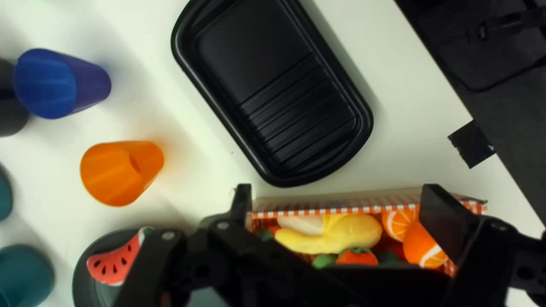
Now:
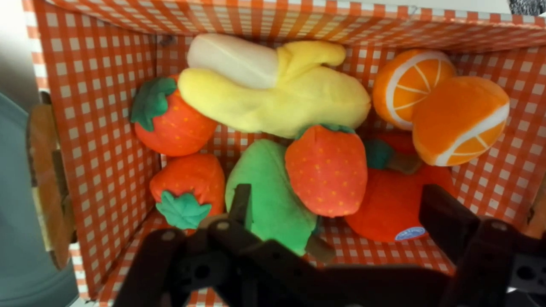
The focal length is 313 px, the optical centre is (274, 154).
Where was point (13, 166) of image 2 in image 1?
hidden
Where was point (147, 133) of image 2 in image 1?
hidden
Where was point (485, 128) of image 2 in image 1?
[433, 253]
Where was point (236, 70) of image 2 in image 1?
[302, 227]
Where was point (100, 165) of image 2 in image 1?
hidden
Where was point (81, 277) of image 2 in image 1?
out of view
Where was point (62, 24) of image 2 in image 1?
hidden
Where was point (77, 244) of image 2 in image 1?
out of view
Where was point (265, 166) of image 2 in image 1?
hidden
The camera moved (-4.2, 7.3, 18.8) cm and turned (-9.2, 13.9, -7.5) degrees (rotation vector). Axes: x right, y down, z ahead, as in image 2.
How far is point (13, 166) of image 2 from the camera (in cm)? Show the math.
Same point in image 1: hidden, so can't triangulate
Estimated depth ~ 25.4 cm
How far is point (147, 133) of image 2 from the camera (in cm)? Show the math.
Same point in image 1: hidden, so can't triangulate
Estimated depth ~ 19.5 cm
